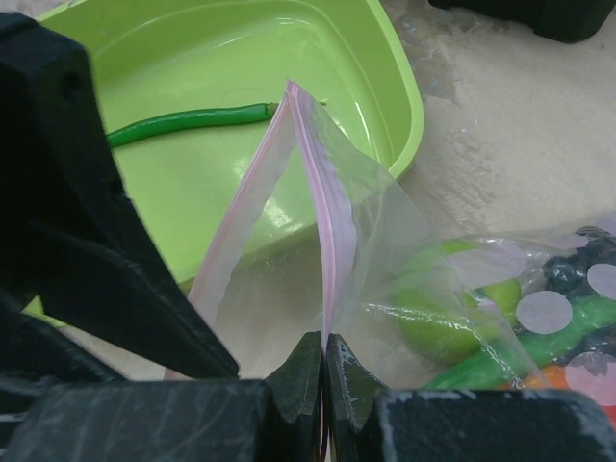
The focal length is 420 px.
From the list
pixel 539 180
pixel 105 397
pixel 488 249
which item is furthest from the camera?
pixel 539 180

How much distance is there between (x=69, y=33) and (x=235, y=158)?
0.187 metres

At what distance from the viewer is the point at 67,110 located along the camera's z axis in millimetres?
106

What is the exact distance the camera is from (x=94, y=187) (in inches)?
4.65

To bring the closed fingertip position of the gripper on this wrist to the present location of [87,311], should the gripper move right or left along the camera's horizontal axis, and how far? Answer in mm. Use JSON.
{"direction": "left", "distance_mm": 81}

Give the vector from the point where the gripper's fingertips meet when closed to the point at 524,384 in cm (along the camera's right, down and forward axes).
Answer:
(9.2, 3.2, 3.6)

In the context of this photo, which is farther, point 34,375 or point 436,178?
point 436,178

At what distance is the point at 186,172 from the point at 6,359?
305 mm

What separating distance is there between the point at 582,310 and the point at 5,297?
230mm

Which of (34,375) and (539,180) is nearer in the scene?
(34,375)

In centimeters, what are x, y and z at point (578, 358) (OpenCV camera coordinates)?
(12.5, 5.9, 18.4)

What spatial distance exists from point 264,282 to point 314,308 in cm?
4.6

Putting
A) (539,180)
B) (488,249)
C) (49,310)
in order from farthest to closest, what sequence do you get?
(539,180) > (488,249) > (49,310)

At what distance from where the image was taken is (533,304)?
8.23 inches

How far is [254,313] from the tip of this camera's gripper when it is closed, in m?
0.194

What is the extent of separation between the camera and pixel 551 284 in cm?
21.3

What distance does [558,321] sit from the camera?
0.652 feet

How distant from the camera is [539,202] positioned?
0.314m

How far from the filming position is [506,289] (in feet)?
0.722

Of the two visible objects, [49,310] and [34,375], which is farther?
[49,310]

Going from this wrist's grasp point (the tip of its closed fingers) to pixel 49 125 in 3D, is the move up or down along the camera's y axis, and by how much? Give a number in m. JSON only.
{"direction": "up", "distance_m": 0.063}

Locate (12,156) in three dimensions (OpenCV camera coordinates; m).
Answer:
(-0.075, -0.019, 0.109)

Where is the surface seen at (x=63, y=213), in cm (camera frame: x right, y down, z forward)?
(-6.7, -0.5, 11.8)

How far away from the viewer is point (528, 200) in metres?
0.316

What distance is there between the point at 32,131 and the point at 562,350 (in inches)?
8.66

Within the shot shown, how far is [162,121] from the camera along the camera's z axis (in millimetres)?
397

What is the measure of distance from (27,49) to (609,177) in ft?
1.197
